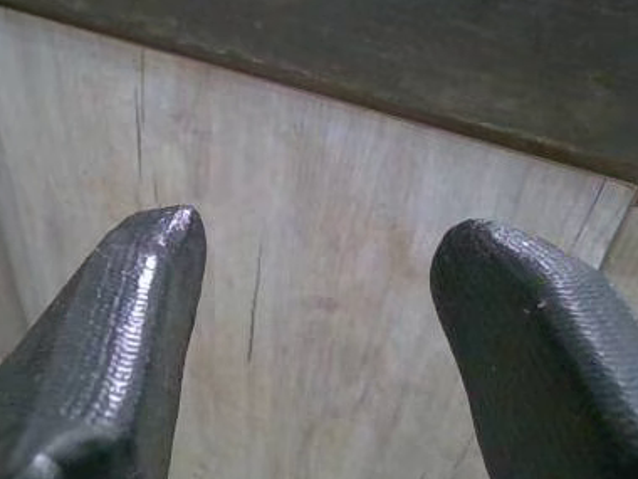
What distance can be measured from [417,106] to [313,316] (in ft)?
0.623

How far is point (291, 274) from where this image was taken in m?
0.432

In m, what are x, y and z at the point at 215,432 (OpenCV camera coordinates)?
(-0.087, 0.161, 0.587)

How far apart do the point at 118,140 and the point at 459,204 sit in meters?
0.215

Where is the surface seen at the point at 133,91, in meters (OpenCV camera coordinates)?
(-0.109, -0.087, 0.389)

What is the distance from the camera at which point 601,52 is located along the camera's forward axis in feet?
0.836

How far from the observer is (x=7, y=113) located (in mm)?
452

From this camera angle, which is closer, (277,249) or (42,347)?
(42,347)

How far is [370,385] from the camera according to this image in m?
0.467

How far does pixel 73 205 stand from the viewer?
487 mm

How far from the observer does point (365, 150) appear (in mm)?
349

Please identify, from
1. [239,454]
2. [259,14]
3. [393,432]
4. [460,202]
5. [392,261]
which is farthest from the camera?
[239,454]

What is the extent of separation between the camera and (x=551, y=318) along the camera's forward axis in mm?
74

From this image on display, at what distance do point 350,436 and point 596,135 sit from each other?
31.2 centimetres

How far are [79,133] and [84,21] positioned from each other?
10.5cm

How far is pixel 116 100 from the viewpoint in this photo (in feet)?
1.309

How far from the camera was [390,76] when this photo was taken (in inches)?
11.56

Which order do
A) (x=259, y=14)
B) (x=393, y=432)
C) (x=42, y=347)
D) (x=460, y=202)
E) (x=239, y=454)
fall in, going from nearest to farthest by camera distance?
(x=42, y=347) < (x=259, y=14) < (x=460, y=202) < (x=393, y=432) < (x=239, y=454)

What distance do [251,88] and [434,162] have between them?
0.102m

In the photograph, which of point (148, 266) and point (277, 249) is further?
point (277, 249)

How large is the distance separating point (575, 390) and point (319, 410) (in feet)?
1.487

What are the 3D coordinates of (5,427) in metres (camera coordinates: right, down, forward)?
(-0.027, 0.016, 0.059)

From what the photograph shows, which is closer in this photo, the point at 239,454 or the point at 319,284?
the point at 319,284
